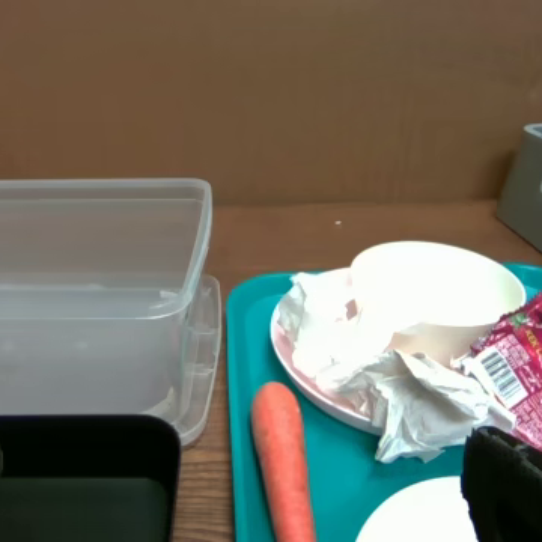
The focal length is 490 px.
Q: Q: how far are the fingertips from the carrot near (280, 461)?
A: approx. 18 cm
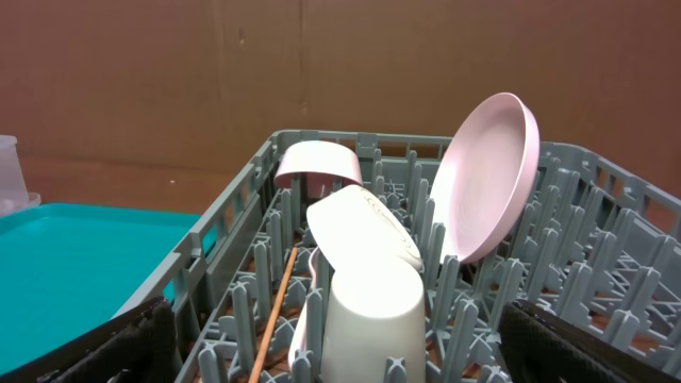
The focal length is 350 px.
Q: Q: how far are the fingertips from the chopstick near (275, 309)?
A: approx. 23 cm
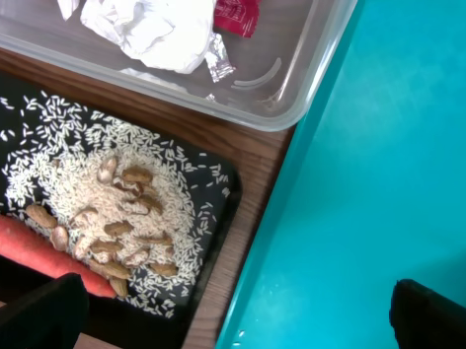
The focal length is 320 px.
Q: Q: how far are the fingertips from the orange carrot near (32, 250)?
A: approx. 26 cm
